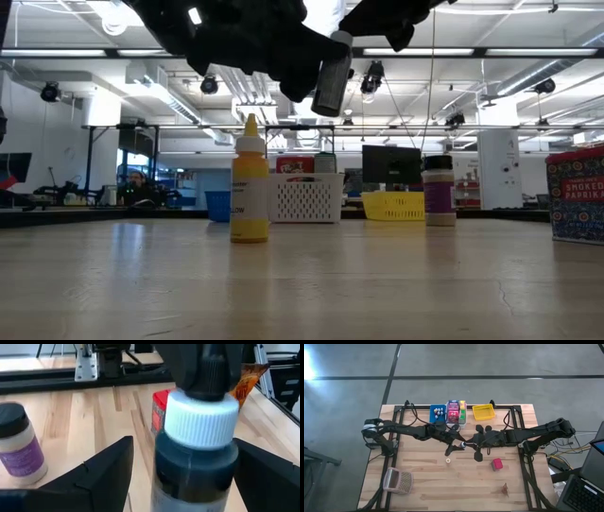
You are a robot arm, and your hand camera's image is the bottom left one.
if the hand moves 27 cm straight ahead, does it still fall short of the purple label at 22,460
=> no
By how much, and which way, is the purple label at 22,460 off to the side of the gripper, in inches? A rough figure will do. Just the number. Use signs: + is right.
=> -7
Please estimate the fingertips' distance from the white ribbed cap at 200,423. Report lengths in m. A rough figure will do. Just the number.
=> 0.04
